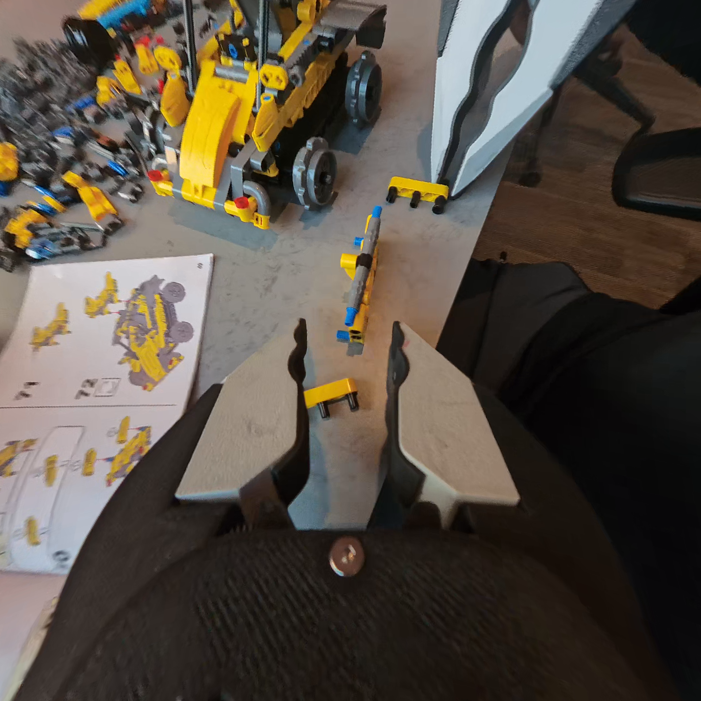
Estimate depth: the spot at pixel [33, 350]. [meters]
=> approx. 0.184 meters
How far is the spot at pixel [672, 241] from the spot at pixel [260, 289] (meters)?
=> approx. 1.304 meters
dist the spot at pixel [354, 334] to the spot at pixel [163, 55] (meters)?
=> approx. 0.193 meters
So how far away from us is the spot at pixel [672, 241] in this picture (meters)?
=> approx. 0.905 meters
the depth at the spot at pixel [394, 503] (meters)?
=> approx. 0.151 meters
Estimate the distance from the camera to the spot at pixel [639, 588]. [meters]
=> approx. 0.119 meters
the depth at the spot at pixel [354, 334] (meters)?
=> approx. 0.155 meters
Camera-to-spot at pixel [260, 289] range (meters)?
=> approx. 0.187 meters
